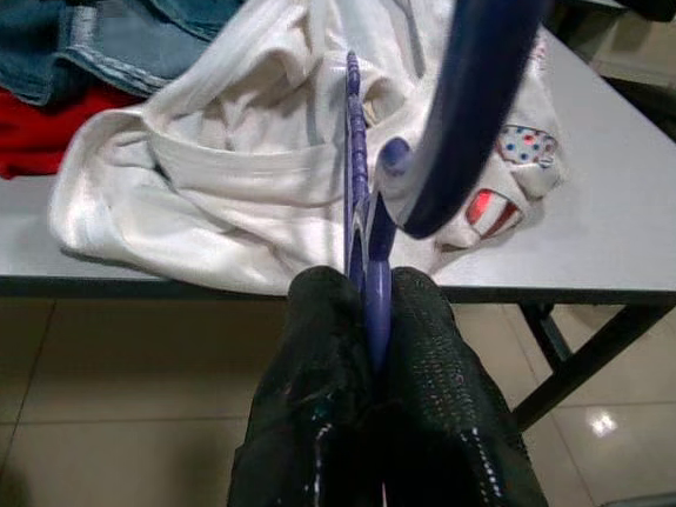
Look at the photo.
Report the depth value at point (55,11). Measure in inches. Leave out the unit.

10.6

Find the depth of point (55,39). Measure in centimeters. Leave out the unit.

26.5

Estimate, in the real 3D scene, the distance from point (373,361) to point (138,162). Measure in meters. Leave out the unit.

0.209

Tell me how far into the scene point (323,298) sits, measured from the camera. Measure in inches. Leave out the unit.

3.0

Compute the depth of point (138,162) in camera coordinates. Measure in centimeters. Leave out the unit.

23.8

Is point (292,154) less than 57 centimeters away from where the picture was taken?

yes

